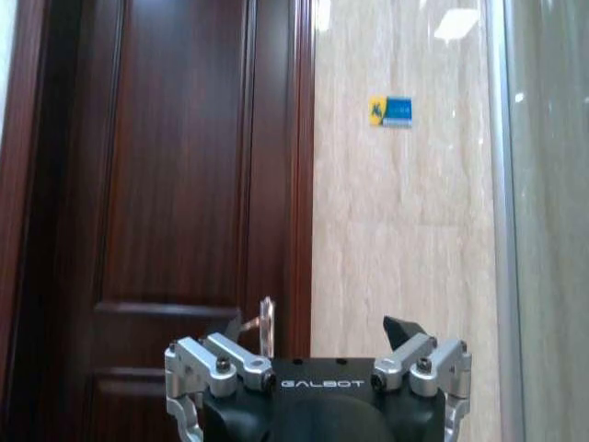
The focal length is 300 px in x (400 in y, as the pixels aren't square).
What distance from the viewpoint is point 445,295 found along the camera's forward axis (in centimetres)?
75.3

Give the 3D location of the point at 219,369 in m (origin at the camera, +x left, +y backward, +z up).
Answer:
(0.034, -0.130, -0.047)

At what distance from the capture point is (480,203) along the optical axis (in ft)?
2.571

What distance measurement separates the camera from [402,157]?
0.784 metres

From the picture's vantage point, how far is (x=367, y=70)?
80.6 centimetres

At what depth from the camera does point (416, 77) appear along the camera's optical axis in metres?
0.811

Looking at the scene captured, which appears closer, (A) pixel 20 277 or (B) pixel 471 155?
(A) pixel 20 277

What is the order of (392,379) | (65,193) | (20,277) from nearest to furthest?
(392,379)
(20,277)
(65,193)

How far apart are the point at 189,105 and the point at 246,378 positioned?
2.623 feet

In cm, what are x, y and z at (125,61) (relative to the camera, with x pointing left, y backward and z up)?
(47.5, -82.1, 33.9)

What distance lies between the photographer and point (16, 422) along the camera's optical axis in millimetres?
674

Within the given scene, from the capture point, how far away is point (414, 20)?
830 mm

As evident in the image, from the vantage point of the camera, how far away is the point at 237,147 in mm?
811

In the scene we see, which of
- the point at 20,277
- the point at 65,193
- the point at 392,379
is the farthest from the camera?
the point at 65,193

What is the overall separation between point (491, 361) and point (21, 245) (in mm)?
1139

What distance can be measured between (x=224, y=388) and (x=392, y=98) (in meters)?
0.795

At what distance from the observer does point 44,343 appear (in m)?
0.726

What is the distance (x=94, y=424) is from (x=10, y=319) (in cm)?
26.1

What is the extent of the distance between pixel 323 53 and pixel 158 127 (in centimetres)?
47.0

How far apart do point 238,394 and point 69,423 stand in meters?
0.853

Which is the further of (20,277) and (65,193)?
(65,193)

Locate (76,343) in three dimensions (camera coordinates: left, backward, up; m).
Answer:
(0.551, -0.740, -0.220)

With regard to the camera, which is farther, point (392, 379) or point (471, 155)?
point (471, 155)
